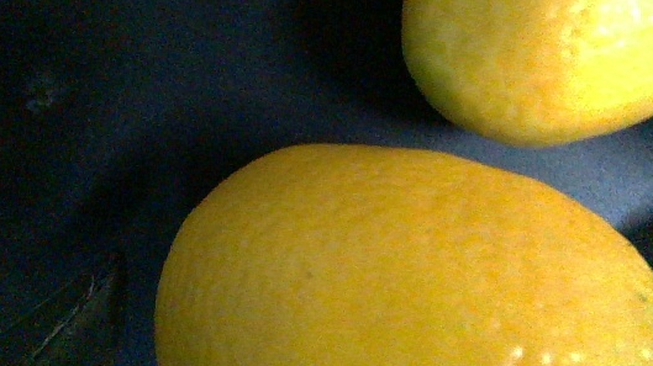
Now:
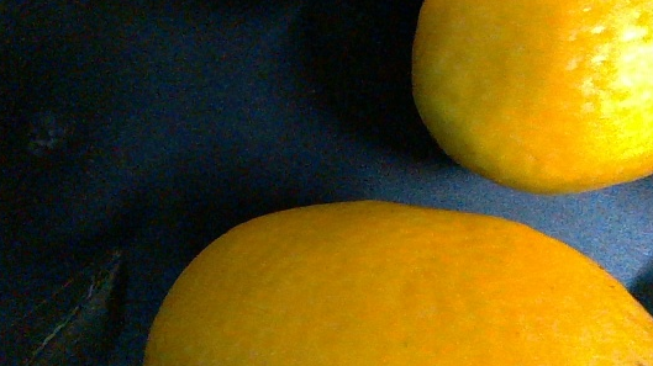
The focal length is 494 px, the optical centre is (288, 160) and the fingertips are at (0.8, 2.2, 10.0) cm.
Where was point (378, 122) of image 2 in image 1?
[368, 79]
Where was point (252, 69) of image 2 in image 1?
[248, 28]
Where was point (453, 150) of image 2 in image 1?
[439, 103]
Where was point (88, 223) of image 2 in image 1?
[88, 180]
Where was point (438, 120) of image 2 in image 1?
[426, 73]
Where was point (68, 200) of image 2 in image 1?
[68, 158]
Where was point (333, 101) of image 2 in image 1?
[326, 59]
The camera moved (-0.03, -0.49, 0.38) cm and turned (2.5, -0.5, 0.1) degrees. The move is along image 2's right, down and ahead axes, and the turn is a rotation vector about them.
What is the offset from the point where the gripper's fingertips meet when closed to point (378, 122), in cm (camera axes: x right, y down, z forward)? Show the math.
In image 1: (368, 79)
Lens distortion: small
With the camera's turn undone = (368, 79) rotated by (-2.5, 0.5, -0.1) degrees = (372, 101)
Disparity in y = 101 - 122 = -21 px
Pixels from centre = 101 - 160 = -59 px
Depth = (focal length · move down - pixels from centre · move ahead) / disparity = (494 · (-0.49) - (-59) · 0.38) / (-21) = (-242.06 - (-22.42)) / (-21) = -219.64 / (-21) = 10.5 cm
Right of the camera = (x - centre x) · depth / focal length = (378 - 288) · 10.5 / 494 = 1.9 cm
Down from the camera = (y - centre y) · depth / focal length = (122 - 160) · 10.5 / 494 = -0.8 cm
Offset = (right, down, depth) - fingertips = (1.9, -0.8, 10.5) - (0.8, 2.2, 10.0) = (1.1, -3.0, 0.5) cm
Would closing now pinch that exact spot? no
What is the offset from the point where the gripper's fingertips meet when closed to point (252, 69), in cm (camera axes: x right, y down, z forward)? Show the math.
In image 1: (248, 28)
Lens distortion: small
With the camera's turn undone = (248, 28) rotated by (-2.5, 0.5, -0.1) degrees = (253, 51)
Disparity in y = 51 - 69 = -18 px
Pixels from centre = 51 - 160 = -109 px
Depth = (focal length · move down - pixels from centre · move ahead) / disparity = (494 · (-0.49) - (-109) · 0.38) / (-18) = (-242.06 - (-41.42)) / (-18) = -200.64 / (-18) = 11.1 cm
Right of the camera = (x - centre x) · depth / focal length = (252 - 288) · 11.1 / 494 = -0.8 cm
Down from the camera = (y - centre y) · depth / focal length = (69 - 160) · 11.1 / 494 = -2.0 cm
Offset = (right, down, depth) - fingertips = (-0.8, -2.0, 11.1) - (0.8, 2.2, 10.0) = (-1.6, -4.2, 1.1) cm
Would closing now pinch that exact spot? no
